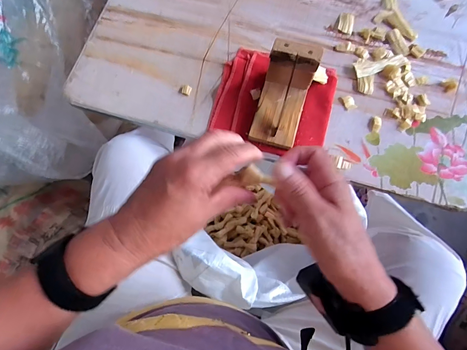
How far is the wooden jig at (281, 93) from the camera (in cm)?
36.0
